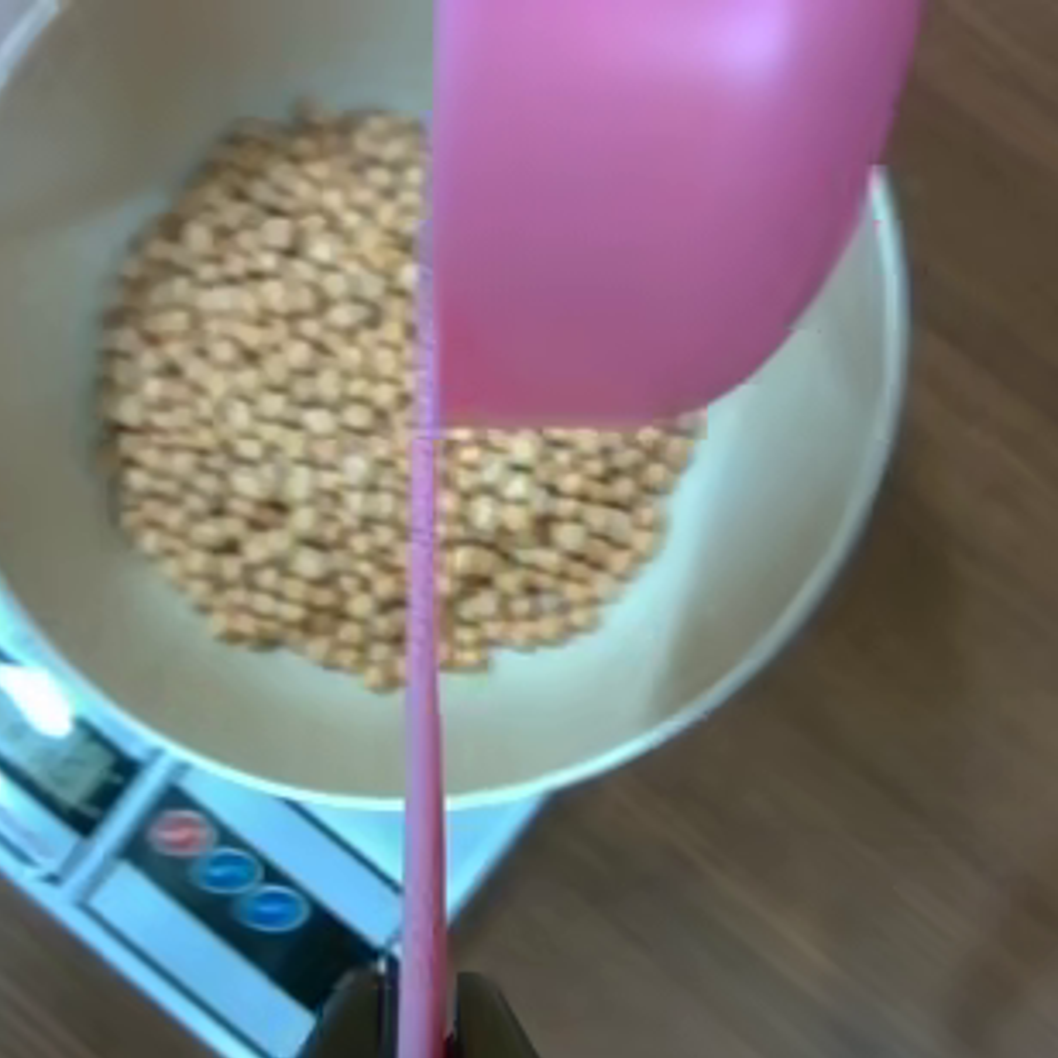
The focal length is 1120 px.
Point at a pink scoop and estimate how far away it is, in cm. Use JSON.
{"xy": [657, 125], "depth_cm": 10.8}
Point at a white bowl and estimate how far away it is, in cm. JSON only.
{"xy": [115, 84], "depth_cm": 21.3}
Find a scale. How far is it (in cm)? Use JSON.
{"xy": [221, 887], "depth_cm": 26.8}
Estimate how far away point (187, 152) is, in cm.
23.8
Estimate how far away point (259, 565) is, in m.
0.235
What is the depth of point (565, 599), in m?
0.241
